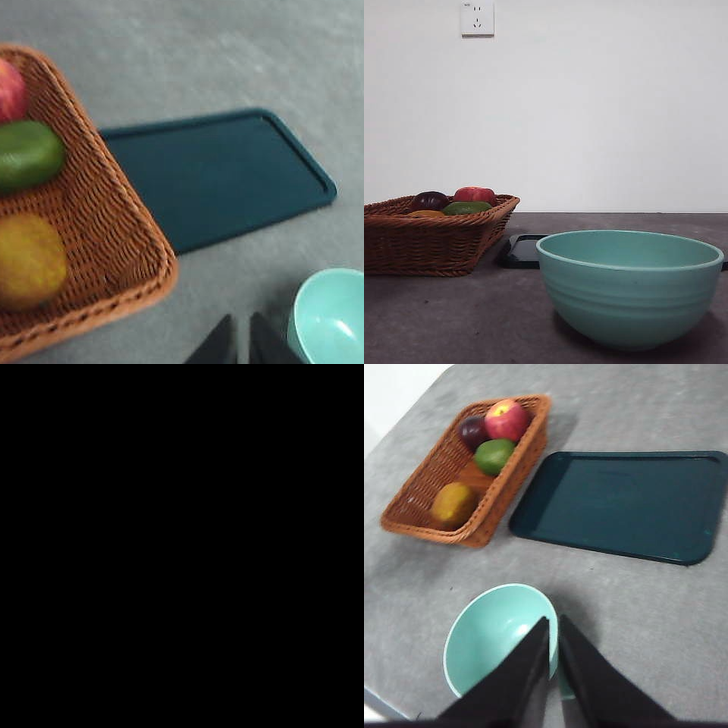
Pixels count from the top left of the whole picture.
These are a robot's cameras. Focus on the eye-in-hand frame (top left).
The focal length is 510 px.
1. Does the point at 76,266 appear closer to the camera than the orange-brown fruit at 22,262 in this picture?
nope
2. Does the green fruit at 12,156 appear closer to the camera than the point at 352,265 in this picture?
yep
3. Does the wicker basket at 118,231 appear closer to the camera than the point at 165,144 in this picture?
yep
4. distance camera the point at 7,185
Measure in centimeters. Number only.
41.7
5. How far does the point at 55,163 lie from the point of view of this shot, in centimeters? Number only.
43.4
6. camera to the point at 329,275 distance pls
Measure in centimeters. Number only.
42.0
